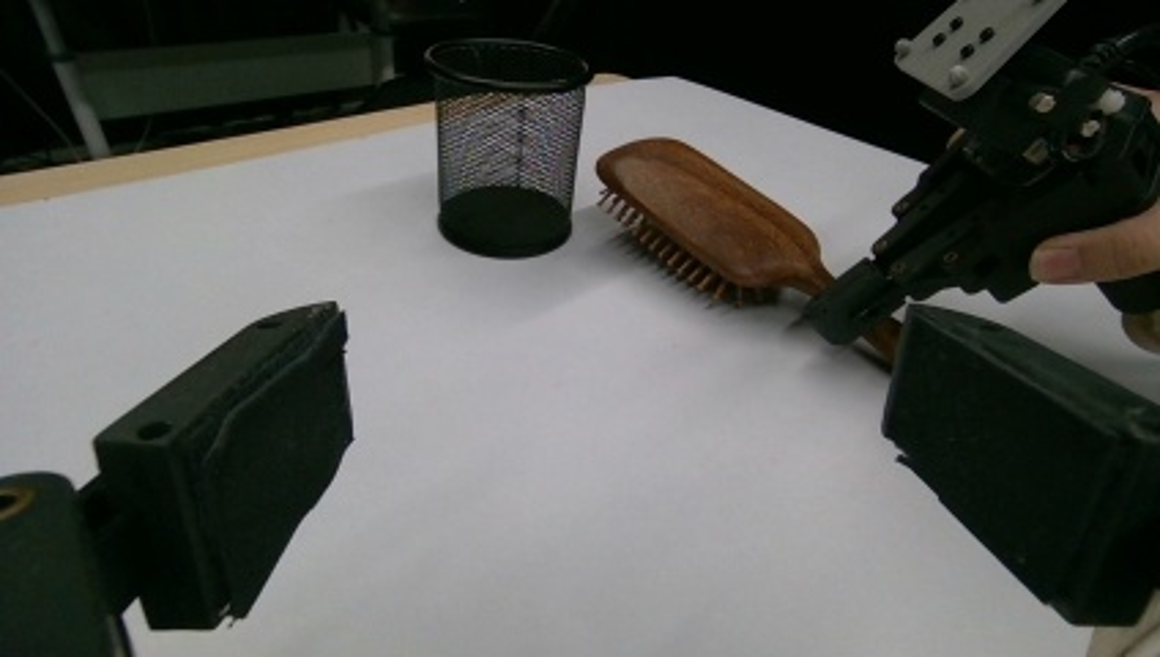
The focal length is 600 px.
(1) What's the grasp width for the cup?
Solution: 7.6 cm
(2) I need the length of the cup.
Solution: 12.7 cm
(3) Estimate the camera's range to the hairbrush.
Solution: 32.5 cm
